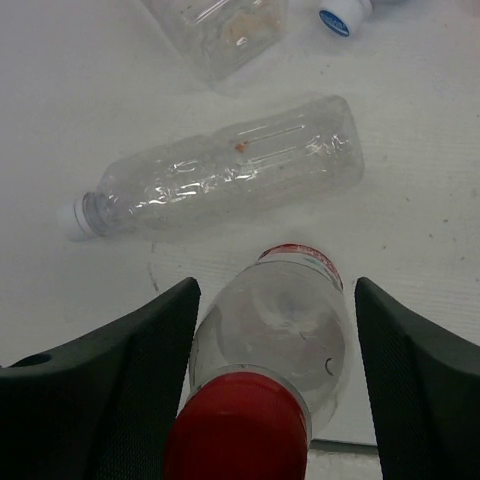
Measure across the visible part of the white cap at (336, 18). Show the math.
True span ≈ 3.0 cm
Edge pixels: (320, 18), (365, 18)
Apparent span = 365 - 320 = 45 px
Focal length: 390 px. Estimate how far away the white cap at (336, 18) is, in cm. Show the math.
Distance from the camera = focal length * true span / apparent span = 390 * 3.0 / 45 = 26.0 cm
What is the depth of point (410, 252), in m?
0.298
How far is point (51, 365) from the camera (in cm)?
7.2
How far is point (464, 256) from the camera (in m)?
0.297
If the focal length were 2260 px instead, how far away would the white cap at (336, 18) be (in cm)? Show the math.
Distance from the camera = focal length * true span / apparent span = 2260 * 3.0 / 45 = 150.7 cm
